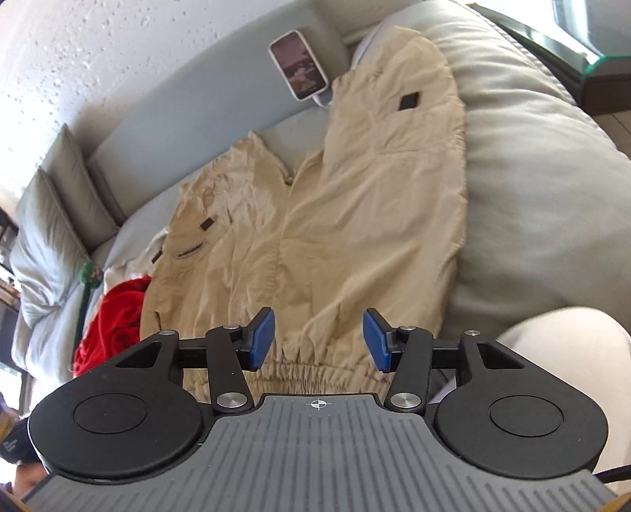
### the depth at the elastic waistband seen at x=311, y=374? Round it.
23 cm

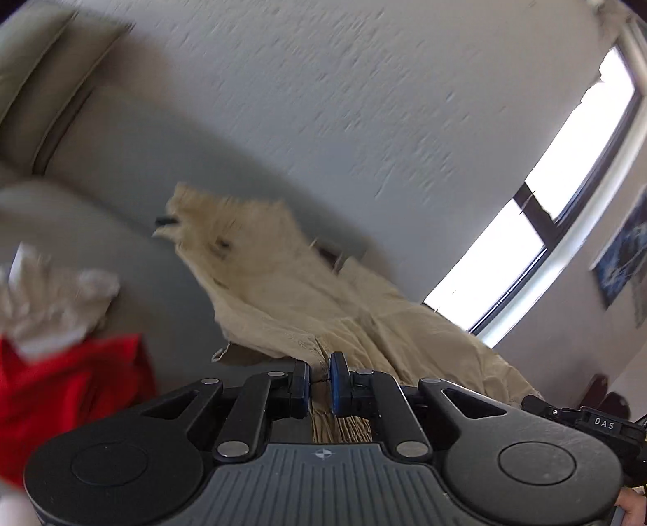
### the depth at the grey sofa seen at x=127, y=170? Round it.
62 cm

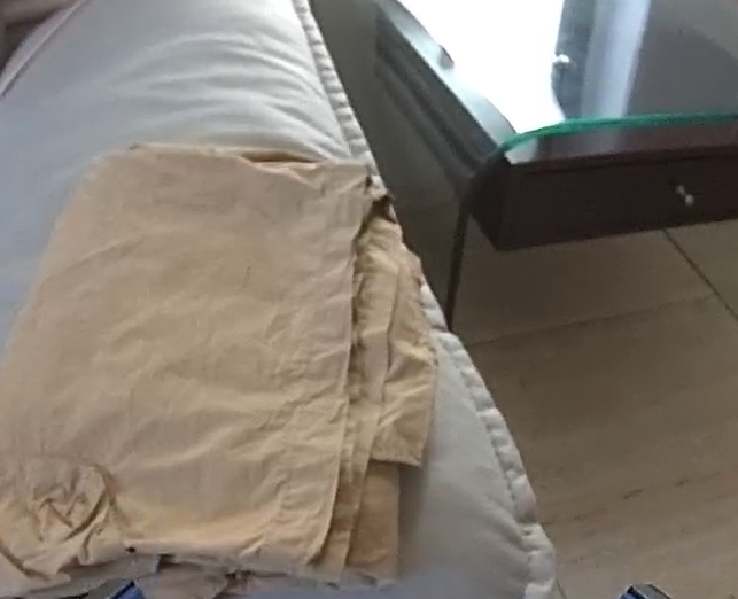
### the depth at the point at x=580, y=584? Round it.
89 cm

